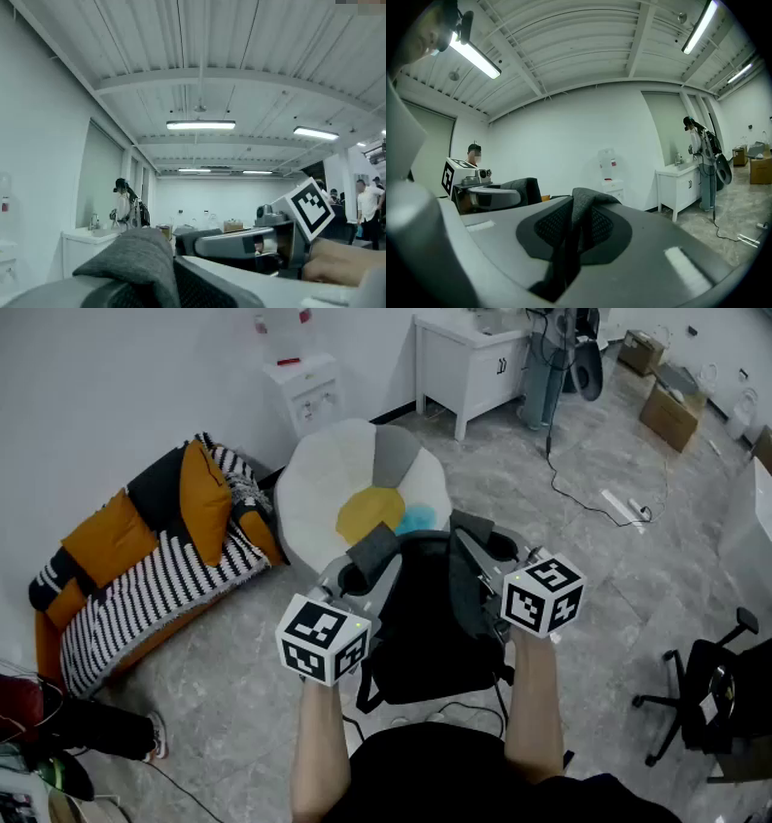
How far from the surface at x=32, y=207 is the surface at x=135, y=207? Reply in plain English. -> The straight-line distance between the surface at x=135, y=207 and the surface at x=32, y=207 is 1.21 m.
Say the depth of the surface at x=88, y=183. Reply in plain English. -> The range from the camera to the surface at x=88, y=183 is 1.95 m.
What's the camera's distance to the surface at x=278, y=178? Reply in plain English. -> The estimated depth of the surface at x=278, y=178 from the camera is 5.30 m.
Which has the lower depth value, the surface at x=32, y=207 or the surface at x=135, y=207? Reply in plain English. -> Between the surface at x=32, y=207 and the surface at x=135, y=207, the lens is nearest to the surface at x=32, y=207.
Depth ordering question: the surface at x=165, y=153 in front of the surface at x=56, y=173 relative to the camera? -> Nope.
